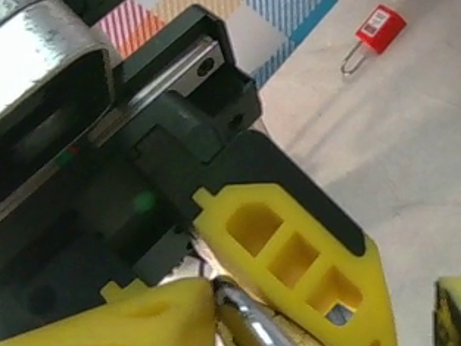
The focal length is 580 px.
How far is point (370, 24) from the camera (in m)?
0.63
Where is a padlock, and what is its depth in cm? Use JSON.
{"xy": [385, 24], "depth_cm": 61.7}
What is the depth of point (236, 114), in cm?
16.7
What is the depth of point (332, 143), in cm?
60.2
